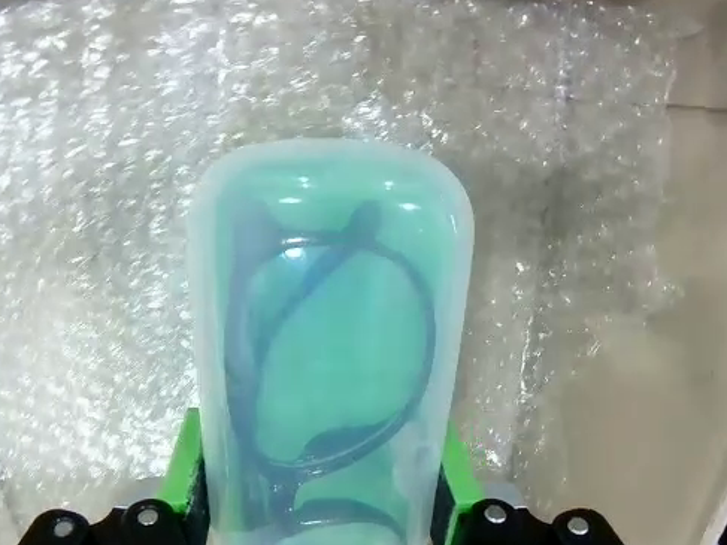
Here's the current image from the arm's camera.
Prompt: Ranking the mint green case seen at (329, 315) and the spot at pixel (456, 91) by distance from the camera, which comes out farther?
Response: The spot at pixel (456, 91).

Prompt: Ranking the spot at pixel (153, 348) and the spot at pixel (506, 542) by distance from the camera, which comes out farther?
Response: The spot at pixel (153, 348).

Prompt: Ranking the spot at pixel (532, 305) and the spot at pixel (384, 203) by distance from the camera, which comes out farther?
Response: The spot at pixel (532, 305).

Prompt: Ranking the spot at pixel (306, 385) and the spot at pixel (545, 108) by distance from the camera, which comes out farther?
Response: The spot at pixel (545, 108).

Prompt: Can you estimate how far the mint green case seen at (329, 315) is from the spot at pixel (545, 108), in centimetres?
Response: ~11.2 centimeters.

Prompt: Taking depth into account, what's the distance between the spot at pixel (153, 348) and the spot at pixel (506, 542), in centimetres?
Response: ~13.7 centimeters.

